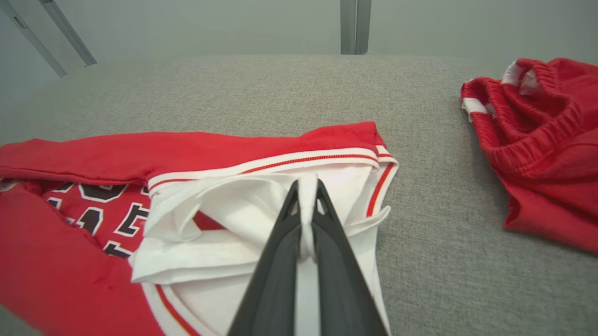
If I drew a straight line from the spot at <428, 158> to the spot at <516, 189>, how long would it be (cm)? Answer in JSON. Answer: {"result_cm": 5.3}
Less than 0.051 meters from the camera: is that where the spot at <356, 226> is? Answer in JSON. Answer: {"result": false}
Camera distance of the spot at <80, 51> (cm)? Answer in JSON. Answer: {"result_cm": 74.5}
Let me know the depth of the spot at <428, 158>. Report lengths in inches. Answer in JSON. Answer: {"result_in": 6.5}
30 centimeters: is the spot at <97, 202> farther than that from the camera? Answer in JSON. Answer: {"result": false}
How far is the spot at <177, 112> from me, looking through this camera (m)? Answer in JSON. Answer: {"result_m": 0.248}
